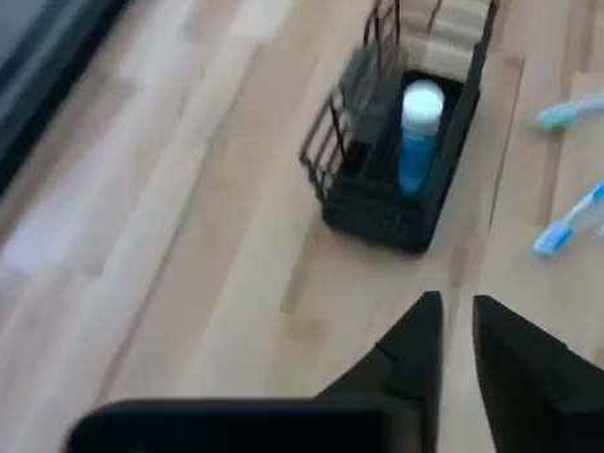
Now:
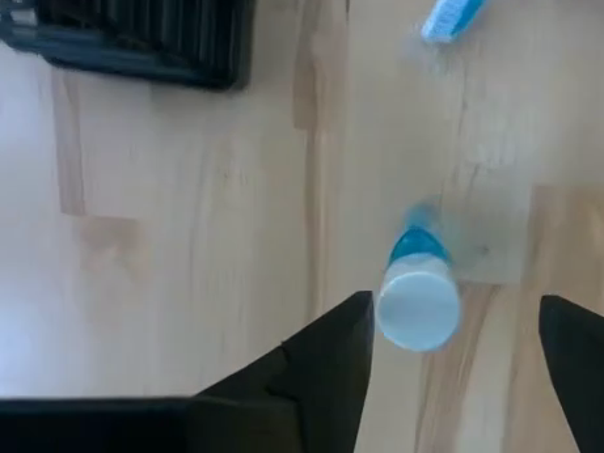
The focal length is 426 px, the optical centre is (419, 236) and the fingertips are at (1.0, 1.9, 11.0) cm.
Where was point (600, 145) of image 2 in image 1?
out of view
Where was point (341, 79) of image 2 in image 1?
[480, 263]
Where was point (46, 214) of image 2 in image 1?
[269, 311]
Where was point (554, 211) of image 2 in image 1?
out of view
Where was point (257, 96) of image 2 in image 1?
[428, 262]
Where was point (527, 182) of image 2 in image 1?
[590, 345]
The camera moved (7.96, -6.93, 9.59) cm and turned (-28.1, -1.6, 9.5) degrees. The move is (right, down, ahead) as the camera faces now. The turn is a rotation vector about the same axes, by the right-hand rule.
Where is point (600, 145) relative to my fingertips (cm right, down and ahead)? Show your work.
Match in image 1: out of view, so can't triangulate
Estimated depth ≈ 19.7 cm
Right of the camera = (x - centre x) · depth / focal length = (600 - 419) · 19.7 / 426 = 8.4 cm
Down from the camera = (y - centre y) · depth / focal length = (145 - 236) · 19.7 / 426 = -4.2 cm
From the fingertips = (right, down, depth) - fingertips = (8.4, -4.2, 19.7) - (1.0, 1.9, 11.0) = (7.4, -6.1, 8.7) cm
Would closing now pinch that exact spot? no
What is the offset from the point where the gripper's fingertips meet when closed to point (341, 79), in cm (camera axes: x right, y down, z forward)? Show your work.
Match in image 1: (480, 263)
Lens distortion: small
Without the rotation = (480, 263) rotated by (28.1, 1.6, -9.5) degrees = (484, 29)
Shift in x = 484 - 341 = 143 px
Pixels from centre = 484 - 419 = 65 px
Depth = (focal length · move right - pixels from centre · move ahead) / shift = (426 · 7.96 - 65 · 9.59) / 143 = (3390.96 - 623.35) / 143 = 2767.61 / 143 = 19.4 cm
Right of the camera = (x - centre x) · depth / focal length = (341 - 419) · 19.4 / 426 = -3.6 cm
Down from the camera = (y - centre y) · depth / focal length = (79 - 236) · 19.4 / 426 = -7.1 cm
From the fingertips = (right, down, depth) - fingertips = (-3.6, -7.1, 19.4) - (1.0, 1.9, 11.0) = (-4.6, -9.0, 8.4) cm
Would closing now pinch that exact spot? no
